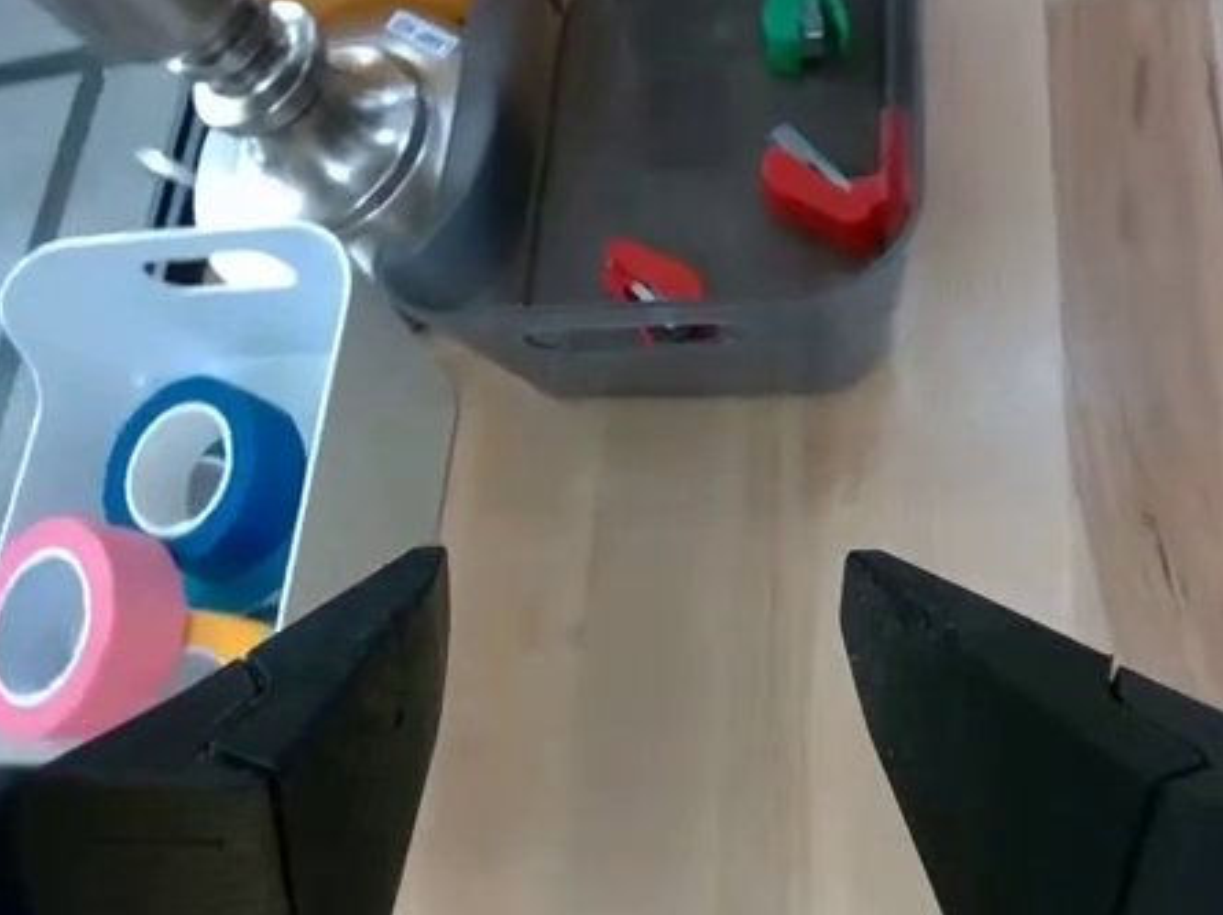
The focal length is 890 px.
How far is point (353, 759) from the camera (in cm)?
7.4
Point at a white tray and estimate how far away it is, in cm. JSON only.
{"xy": [116, 333], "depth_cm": 31.2}
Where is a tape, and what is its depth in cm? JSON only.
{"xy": [81, 627], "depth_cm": 25.2}
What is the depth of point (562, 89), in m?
0.340
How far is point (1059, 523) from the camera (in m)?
0.238
